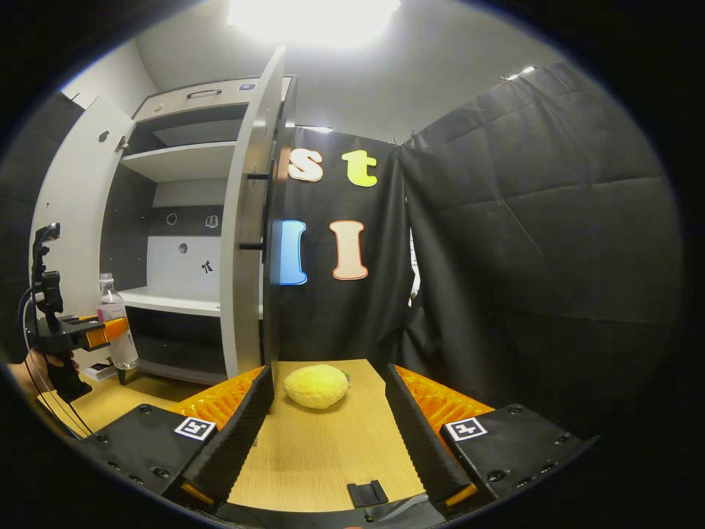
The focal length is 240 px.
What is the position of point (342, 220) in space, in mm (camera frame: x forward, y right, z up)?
(1038, -42, 224)

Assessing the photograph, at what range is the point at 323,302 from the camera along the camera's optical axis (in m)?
0.989

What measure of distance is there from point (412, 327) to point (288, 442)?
0.776 meters

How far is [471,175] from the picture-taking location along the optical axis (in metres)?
0.731

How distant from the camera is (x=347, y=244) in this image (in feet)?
3.399

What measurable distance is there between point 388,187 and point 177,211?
988mm

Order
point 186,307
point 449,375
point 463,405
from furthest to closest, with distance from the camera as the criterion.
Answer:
point 449,375, point 186,307, point 463,405

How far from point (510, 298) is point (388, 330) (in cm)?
62.9

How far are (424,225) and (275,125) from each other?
77.9cm

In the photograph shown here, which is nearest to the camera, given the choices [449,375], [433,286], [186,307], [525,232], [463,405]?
[463,405]

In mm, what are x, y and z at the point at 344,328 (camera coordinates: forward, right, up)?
(1022, -31, -326)

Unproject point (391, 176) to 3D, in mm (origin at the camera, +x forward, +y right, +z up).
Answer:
(1166, 215, 533)

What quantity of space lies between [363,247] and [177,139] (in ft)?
3.183

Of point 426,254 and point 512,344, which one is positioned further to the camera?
point 426,254

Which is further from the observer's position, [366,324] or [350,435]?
[366,324]

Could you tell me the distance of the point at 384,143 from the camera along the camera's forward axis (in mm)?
1192

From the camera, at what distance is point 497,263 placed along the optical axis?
24.97 inches

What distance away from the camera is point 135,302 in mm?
388

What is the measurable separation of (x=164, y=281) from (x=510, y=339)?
3.934 ft

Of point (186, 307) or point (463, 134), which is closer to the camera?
point (186, 307)

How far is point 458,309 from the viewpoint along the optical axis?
0.785 meters

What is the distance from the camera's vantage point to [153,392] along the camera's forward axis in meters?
0.417

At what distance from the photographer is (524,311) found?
0.526 m
